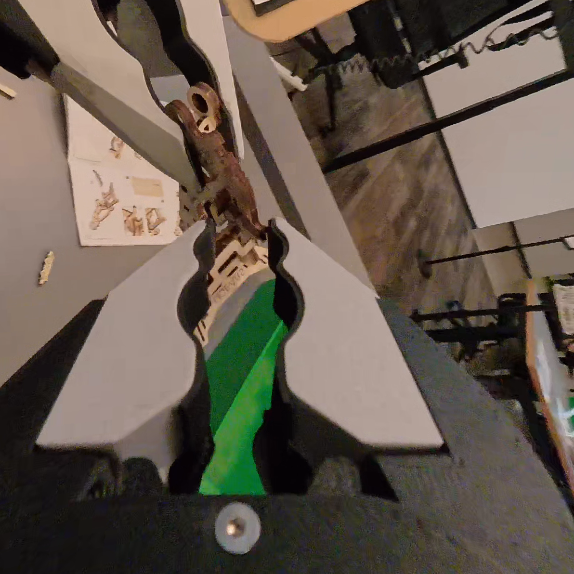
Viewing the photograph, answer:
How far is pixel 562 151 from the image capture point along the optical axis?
4.097 m

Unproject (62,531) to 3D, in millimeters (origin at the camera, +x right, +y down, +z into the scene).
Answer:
(-29, 30, 48)

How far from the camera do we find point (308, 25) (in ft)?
1.252

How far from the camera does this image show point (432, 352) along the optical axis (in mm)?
86

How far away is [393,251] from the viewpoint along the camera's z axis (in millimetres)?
2888

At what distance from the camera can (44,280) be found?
32.5 centimetres

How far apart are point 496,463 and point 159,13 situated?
16.5cm

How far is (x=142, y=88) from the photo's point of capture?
12.0 cm

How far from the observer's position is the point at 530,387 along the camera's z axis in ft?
7.367

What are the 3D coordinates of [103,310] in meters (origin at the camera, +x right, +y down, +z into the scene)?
(-0.043, 0.005, 0.086)

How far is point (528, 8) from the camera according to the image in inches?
122.72

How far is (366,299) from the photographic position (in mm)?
98

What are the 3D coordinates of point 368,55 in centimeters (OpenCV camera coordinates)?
(36.8, -109.9, 179.3)
